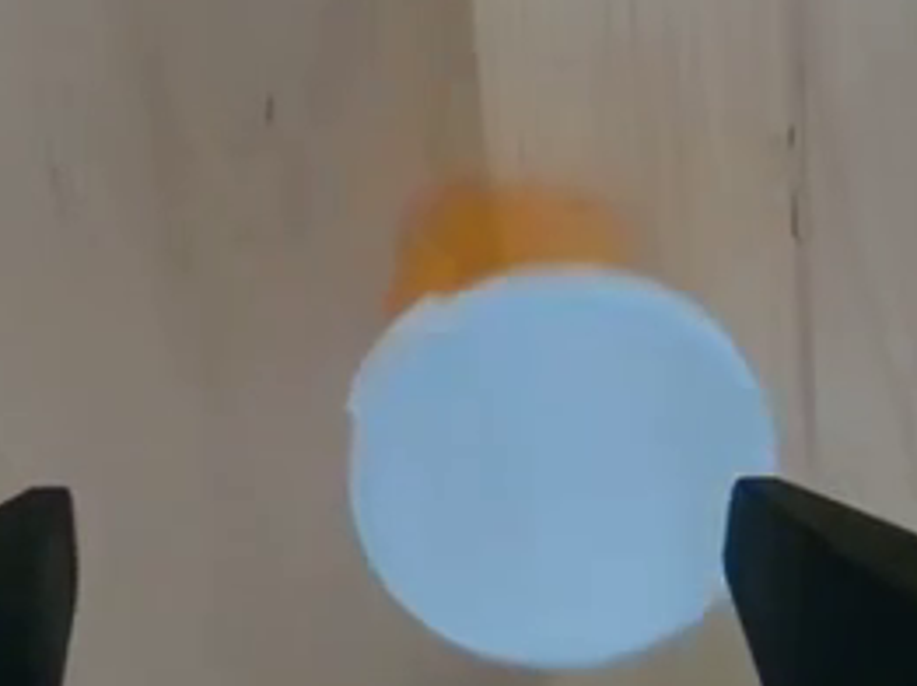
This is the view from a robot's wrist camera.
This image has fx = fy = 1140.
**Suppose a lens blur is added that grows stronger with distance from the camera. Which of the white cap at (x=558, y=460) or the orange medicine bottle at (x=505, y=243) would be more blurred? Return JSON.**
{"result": "the orange medicine bottle"}

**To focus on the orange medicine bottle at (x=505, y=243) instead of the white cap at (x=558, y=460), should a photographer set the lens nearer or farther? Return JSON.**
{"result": "farther"}

